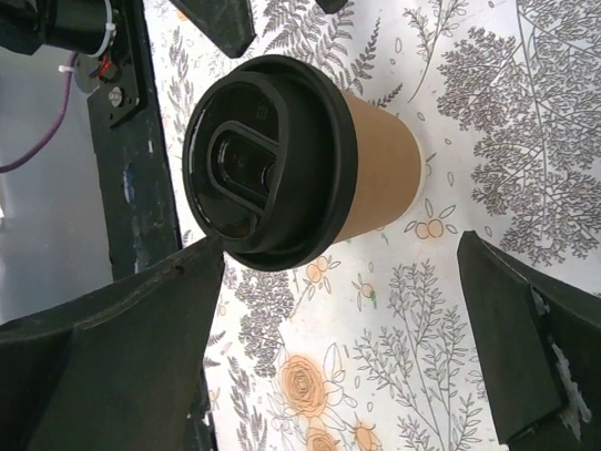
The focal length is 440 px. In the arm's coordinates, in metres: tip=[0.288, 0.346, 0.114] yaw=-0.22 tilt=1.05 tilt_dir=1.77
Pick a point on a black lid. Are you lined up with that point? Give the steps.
Black lid: pixel (264, 215)
Spot straight below the gripper: (450, 233)
Error right in the picture ≈ -0.021 m
Error up in the picture ≈ 0.011 m
Picture right, in the arm's axes = (cos(yaw), sin(yaw)) = (cos(-0.22), sin(-0.22)) = (0.976, -0.218)
Picture up, in the arm's axes = (-sin(yaw), cos(yaw)) = (0.218, 0.976)
Move = error right × picture right + error up × picture up = -0.021 × (0.976, -0.218) + 0.011 × (0.218, 0.976) = (-0.018, 0.015) m
Goal = tip + move = (0.288, 0.346) + (-0.018, 0.015) = (0.270, 0.361) m
Length of the move = √((-0.018)² + 0.015²) = 0.023 m
Lined up (within 0.02 m)? 0.023 ≥ 0.02, so no
